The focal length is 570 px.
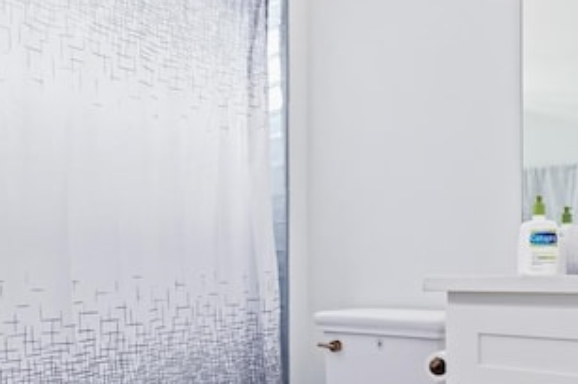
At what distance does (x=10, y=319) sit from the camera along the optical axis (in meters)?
1.37

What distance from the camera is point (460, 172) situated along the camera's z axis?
1697 mm

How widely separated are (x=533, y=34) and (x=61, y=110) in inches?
50.1

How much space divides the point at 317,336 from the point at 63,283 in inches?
36.2

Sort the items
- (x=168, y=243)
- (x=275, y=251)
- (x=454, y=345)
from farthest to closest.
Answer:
(x=275, y=251) → (x=168, y=243) → (x=454, y=345)

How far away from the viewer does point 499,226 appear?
5.19 feet

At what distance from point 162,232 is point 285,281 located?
52 centimetres

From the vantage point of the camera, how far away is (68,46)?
1.56m

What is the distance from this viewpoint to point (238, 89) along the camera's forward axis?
6.32 ft

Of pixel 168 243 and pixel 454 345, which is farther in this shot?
pixel 168 243

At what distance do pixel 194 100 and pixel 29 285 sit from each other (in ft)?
2.34

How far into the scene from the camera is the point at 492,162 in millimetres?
1630

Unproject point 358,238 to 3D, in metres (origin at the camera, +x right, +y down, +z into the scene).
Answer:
(0.24, 0.16, 1.93)

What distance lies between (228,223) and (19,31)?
739 millimetres

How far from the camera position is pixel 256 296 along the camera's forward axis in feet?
6.19

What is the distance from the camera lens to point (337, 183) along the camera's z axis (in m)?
2.03

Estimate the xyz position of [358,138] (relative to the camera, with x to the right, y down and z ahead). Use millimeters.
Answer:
(247, -178, 1982)

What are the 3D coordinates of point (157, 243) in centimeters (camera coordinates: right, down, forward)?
(-37, 16, 166)

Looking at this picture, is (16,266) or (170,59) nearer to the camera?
(16,266)

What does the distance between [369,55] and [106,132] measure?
2.96 ft

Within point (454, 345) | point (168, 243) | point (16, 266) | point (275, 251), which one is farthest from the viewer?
point (275, 251)

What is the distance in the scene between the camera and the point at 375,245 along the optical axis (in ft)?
6.15

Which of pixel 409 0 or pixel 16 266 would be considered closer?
pixel 16 266
